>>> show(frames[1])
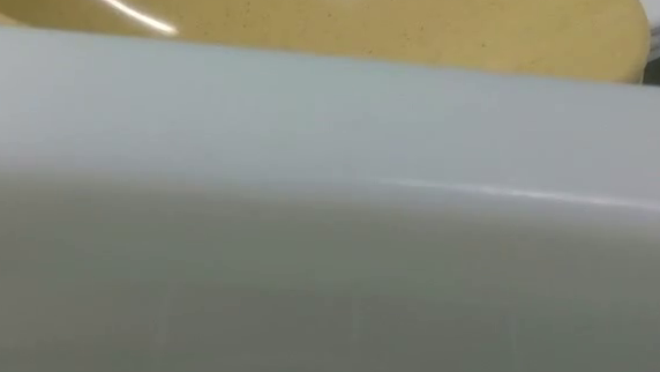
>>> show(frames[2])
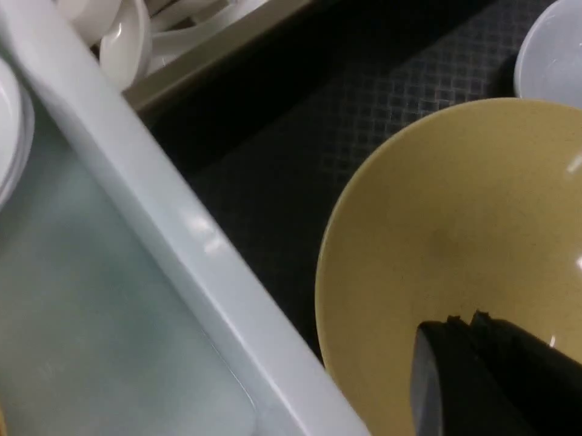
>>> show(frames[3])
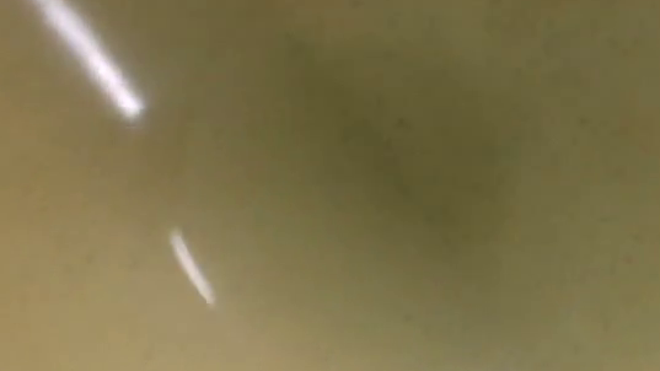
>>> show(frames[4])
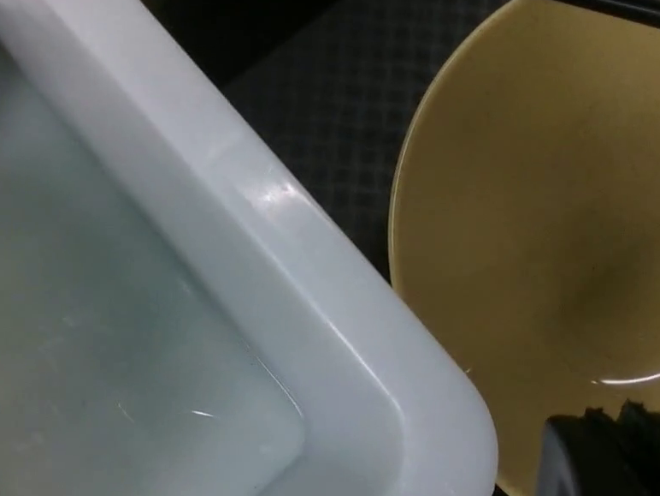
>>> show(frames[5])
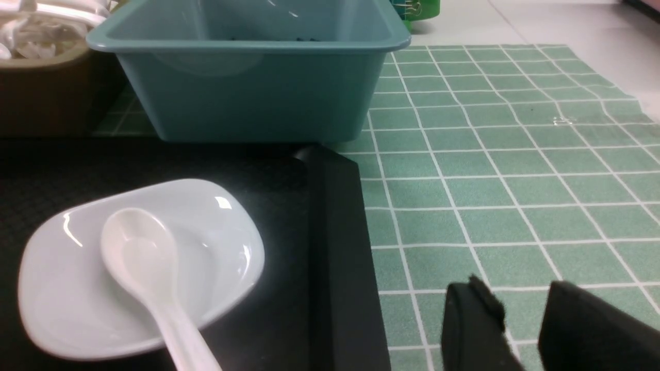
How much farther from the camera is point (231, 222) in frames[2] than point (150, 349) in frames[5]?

12.9 centimeters

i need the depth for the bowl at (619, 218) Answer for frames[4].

34.4 centimeters

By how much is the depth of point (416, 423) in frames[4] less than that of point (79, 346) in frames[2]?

14.5 centimeters

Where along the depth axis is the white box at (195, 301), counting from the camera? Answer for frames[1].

14.9 centimeters

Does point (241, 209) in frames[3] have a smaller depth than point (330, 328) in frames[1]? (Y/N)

N

